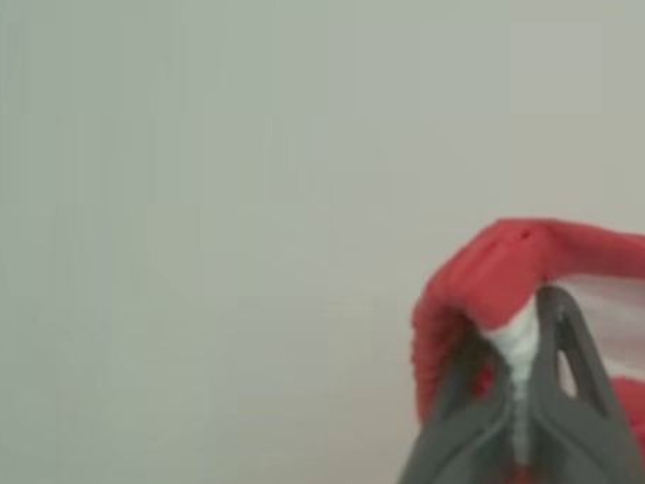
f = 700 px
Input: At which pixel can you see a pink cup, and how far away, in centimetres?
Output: I don't see the pink cup anywhere in the frame.
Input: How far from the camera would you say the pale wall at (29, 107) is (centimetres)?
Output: 22.0 centimeters
